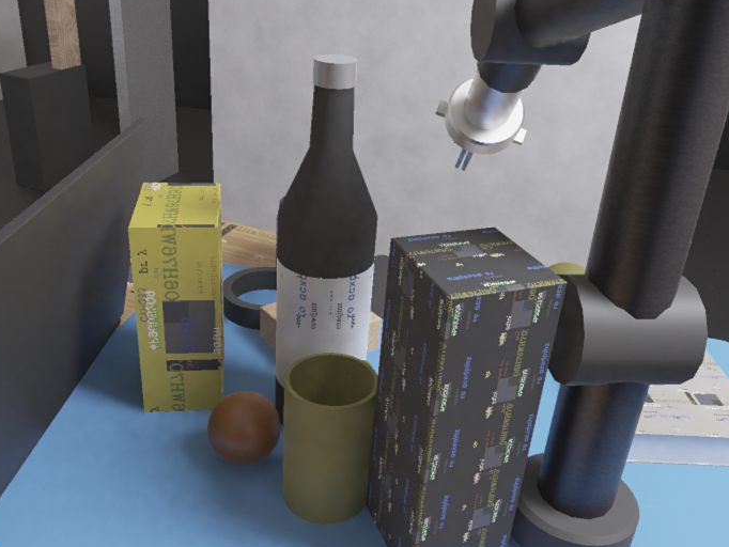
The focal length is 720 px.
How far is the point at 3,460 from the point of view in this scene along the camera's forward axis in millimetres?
506

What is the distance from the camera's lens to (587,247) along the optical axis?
110.1 cm

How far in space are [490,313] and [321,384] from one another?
0.188m

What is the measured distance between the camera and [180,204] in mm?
576

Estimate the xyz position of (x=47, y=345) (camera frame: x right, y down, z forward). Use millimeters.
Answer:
(-236, 54, 533)

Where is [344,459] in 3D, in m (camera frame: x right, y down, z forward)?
(-0.014, 0.127, 0.494)

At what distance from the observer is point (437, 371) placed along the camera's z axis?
1.306ft

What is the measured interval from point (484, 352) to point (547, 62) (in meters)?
0.277

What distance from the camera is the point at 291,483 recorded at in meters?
0.516

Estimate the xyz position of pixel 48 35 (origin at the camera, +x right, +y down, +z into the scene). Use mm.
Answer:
(-1143, -860, 2589)

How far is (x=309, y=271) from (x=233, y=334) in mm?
228

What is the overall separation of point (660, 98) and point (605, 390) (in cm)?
17.7

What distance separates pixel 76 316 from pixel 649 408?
0.484 metres

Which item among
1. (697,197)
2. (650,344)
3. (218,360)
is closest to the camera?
(697,197)

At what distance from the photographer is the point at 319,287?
53.6 centimetres

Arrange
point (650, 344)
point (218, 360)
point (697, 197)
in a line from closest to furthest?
point (697, 197) → point (650, 344) → point (218, 360)

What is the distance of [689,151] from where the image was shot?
38.1 cm

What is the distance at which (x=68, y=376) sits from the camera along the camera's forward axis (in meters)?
0.608

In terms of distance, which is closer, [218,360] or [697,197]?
[697,197]

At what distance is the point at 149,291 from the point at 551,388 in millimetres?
379

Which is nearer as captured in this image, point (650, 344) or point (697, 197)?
point (697, 197)

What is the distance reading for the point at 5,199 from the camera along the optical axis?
8.535 feet
